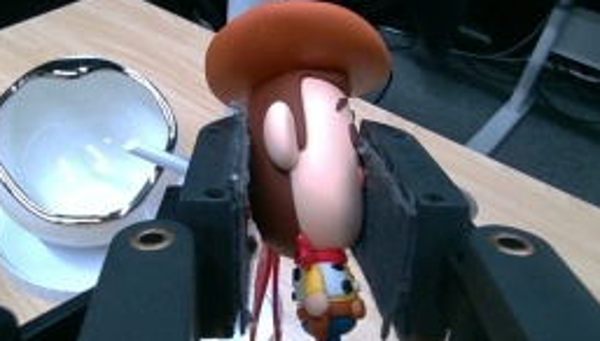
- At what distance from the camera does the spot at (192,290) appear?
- About 0.06 m.
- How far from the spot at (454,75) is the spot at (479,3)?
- About 0.37 m.
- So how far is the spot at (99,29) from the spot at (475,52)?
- About 1.66 m.
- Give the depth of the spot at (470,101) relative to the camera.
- About 1.75 m.
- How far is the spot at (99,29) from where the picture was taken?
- About 0.62 m.
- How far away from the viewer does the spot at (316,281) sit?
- About 0.09 m.
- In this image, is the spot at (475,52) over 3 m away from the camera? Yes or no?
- No.
